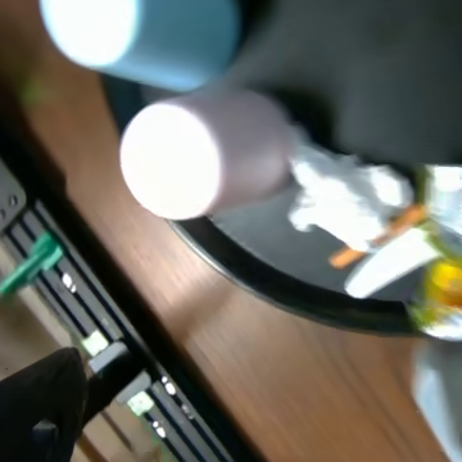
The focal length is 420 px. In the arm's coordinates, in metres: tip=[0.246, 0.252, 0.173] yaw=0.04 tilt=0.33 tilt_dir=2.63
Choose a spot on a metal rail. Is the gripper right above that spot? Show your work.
Metal rail: at (53, 275)
Going straight down, the gripper lands at: (367, 223)
Error right in the image ~ -0.255 m
Error up in the image ~ -0.068 m
Image right, in the arm's axes = (cos(yaw), sin(yaw)) = (cos(0.04), sin(0.04)) = (0.999, 0.040)
Image up, in the arm's axes = (-sin(yaw), cos(yaw)) = (-0.040, 0.999)
Move = error right * image right + error up * image up = -0.255 * (0.999, 0.040) + (-0.068) * (-0.040, 0.999) = (-0.252, -0.078) m
New position = tip + move = (0.246, 0.252) + (-0.252, -0.078) = (-0.006, 0.174) m
Distance to move = sqrt((-0.252)**2 + (-0.078)**2) = 0.264 m
Lined up (within 0.02 m)? 0.264 >= 0.02, so no
